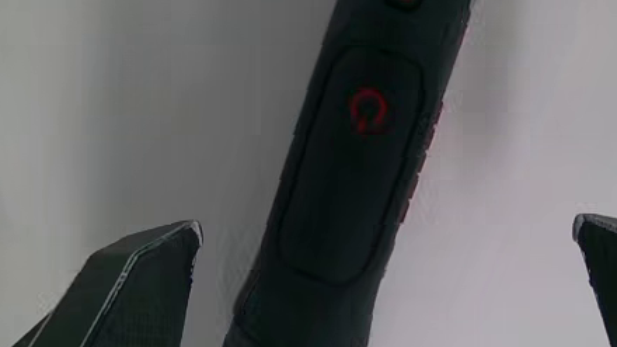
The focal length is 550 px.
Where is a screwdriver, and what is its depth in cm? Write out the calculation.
Position in the image: (296, 342)
Edges: (283, 174), (405, 213)
Size in the image = √((405 - 283)² + (213 - 174)²) = 128 px
Real size ≈ 3.0 cm
Distance = focal length · real size / size in the image = 550 · 3.0 / 128 = 12.9 cm
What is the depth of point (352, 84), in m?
0.120
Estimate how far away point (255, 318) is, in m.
0.133
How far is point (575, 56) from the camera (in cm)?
14.5
